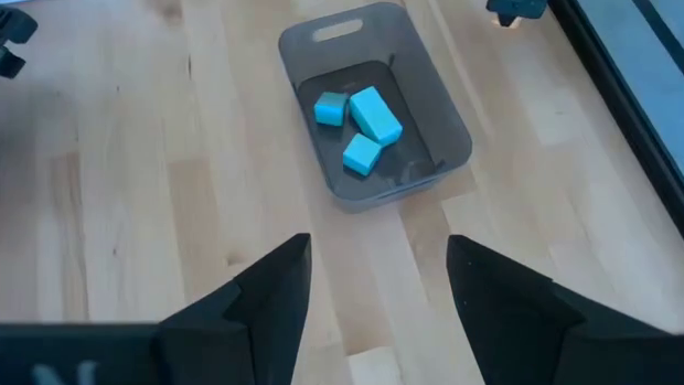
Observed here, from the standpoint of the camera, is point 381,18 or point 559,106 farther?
point 559,106

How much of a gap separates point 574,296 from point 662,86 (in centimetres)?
194.1

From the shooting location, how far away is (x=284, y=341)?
0.08 m

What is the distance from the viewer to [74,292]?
36.3 centimetres

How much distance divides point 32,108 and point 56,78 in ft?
0.15

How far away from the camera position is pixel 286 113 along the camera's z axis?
0.43 m

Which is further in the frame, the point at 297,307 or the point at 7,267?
the point at 7,267

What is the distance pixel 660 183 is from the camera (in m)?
0.40

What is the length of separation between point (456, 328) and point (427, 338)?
1.22 inches

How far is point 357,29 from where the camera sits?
0.40 meters

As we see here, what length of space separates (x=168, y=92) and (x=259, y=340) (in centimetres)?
44.6

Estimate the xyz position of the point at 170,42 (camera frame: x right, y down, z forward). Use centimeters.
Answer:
(-22.2, -19.4, 45.6)

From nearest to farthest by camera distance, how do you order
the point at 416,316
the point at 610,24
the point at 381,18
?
the point at 416,316 < the point at 381,18 < the point at 610,24

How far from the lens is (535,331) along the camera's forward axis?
62 millimetres

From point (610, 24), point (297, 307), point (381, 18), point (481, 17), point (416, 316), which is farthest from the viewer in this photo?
point (610, 24)

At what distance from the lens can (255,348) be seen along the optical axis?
62 mm

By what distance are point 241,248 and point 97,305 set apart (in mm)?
153

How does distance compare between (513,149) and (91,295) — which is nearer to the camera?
(91,295)

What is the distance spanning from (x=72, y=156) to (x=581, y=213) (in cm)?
58.5

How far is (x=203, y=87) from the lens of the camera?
1.433 ft

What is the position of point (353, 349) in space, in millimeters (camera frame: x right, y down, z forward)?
(11, 154, 351)

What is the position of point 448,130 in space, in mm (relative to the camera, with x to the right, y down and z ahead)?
(107, -62, 358)

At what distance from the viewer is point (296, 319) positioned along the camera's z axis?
89 mm
